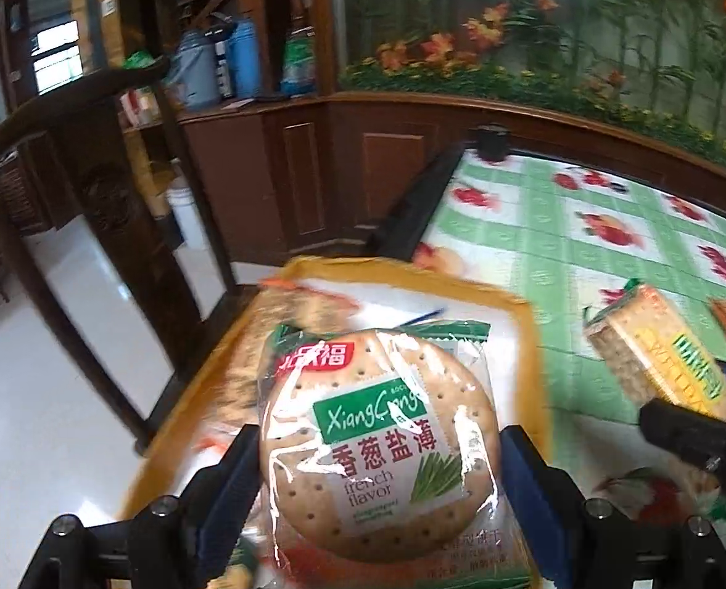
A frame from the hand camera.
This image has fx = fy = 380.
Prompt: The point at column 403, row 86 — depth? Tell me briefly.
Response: About 119 cm.

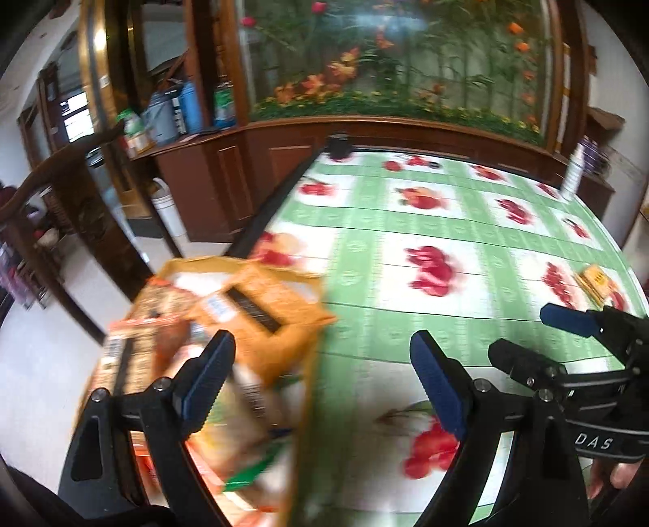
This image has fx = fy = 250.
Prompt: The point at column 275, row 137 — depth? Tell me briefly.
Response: About 117 cm.

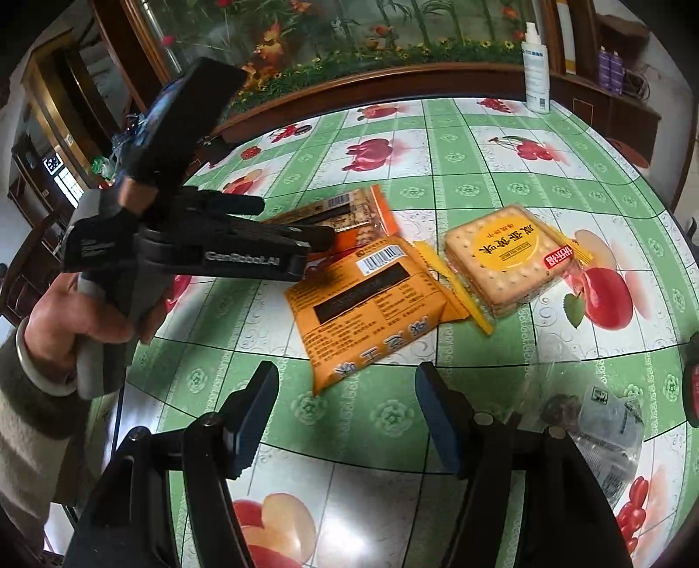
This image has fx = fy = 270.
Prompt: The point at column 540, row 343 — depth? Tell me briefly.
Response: About 12 cm.

